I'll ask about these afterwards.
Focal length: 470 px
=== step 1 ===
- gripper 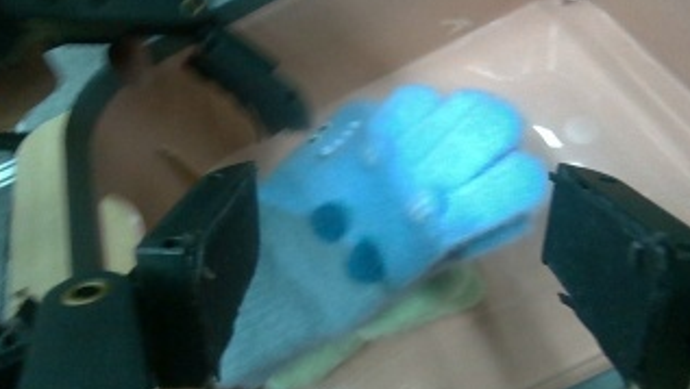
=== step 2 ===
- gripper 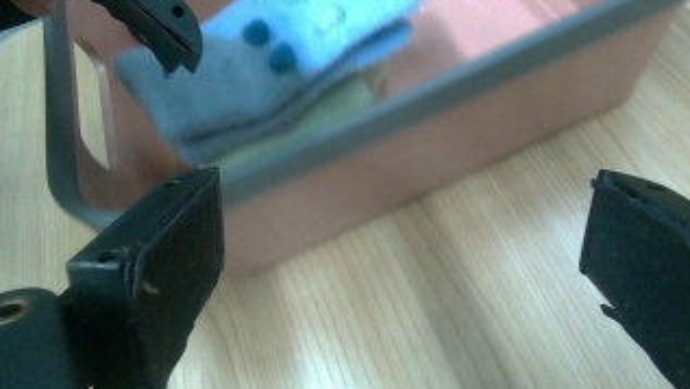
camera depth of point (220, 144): 20.0 cm
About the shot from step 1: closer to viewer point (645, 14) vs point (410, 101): point (410, 101)
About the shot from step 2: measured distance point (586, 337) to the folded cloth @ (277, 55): 17.1 cm
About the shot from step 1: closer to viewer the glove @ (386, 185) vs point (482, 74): the glove @ (386, 185)
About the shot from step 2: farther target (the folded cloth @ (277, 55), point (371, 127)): the folded cloth @ (277, 55)
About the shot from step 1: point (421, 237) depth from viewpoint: 15.1 cm
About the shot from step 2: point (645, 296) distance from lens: 7.7 cm
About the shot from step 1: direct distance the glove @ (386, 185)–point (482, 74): 12.3 cm
